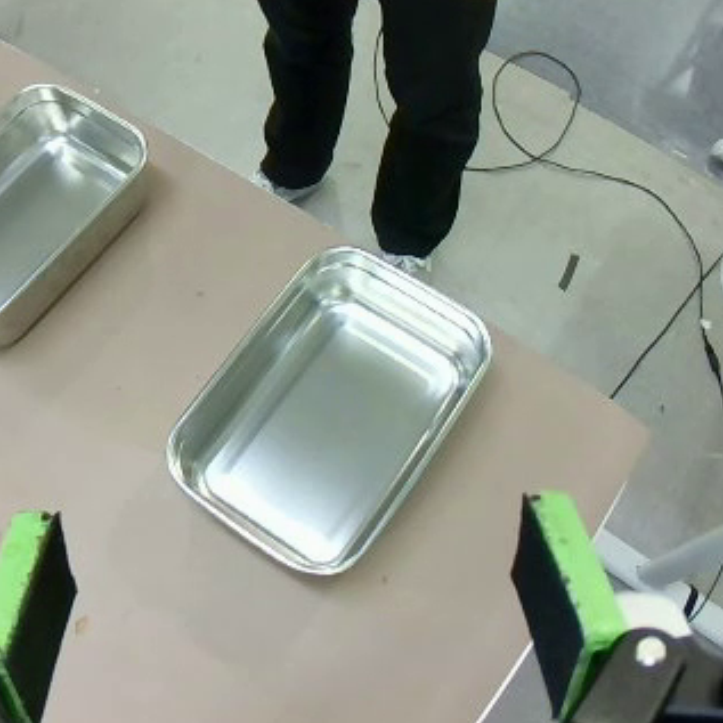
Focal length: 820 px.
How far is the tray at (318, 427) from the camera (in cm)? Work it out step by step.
Real size ≈ 13.1 cm
Opposite edges: (243, 343), (423, 471)
Size in the image = √((423 − 243)² + (471 − 343)²) = 221 px
Distance from the camera = focal length × real size / size in the image = 820 × 13.1 / 221 = 48.6 cm
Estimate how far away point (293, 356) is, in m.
0.532
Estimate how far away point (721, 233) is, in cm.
160.1
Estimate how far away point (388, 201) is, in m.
1.431
